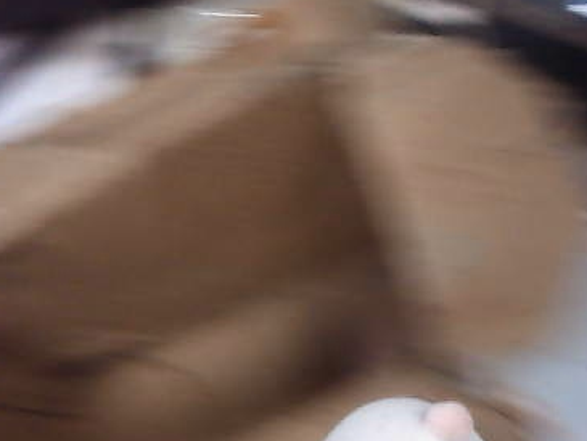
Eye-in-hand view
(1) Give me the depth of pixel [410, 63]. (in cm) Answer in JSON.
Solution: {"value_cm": 22.6}
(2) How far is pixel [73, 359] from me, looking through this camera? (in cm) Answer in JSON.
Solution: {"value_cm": 34.4}
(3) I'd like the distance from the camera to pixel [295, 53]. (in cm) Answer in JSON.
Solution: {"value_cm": 25.1}
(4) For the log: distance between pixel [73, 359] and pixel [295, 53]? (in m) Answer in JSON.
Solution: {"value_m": 0.182}
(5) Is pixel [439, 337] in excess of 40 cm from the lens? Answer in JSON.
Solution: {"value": false}
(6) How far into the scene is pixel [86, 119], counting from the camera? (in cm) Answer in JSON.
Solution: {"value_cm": 27.8}
